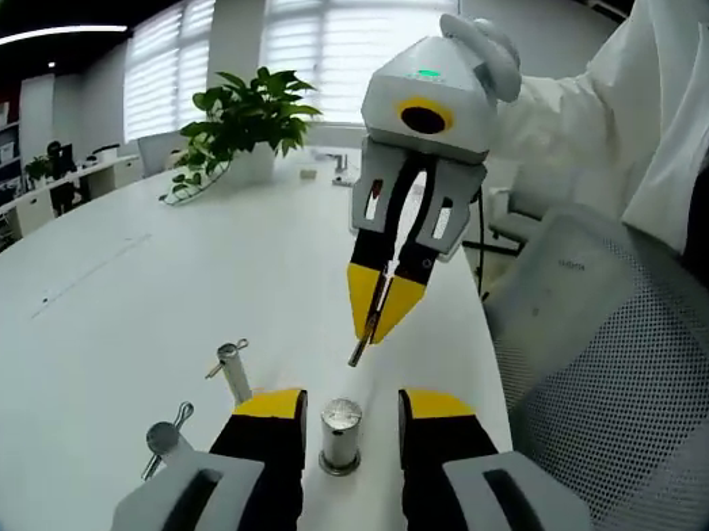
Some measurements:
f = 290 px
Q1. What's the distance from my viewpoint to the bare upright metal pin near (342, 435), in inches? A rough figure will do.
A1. 5 in.

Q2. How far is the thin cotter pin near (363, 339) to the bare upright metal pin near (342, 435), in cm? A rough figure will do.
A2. 7 cm or so.

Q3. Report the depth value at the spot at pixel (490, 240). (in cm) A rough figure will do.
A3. Close to 229 cm.

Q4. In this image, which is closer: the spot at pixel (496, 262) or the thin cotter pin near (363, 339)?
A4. The thin cotter pin near (363, 339) is in front.

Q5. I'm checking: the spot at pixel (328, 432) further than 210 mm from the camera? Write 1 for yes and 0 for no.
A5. 0

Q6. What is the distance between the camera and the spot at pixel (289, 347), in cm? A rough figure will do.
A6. Estimated at 25 cm.

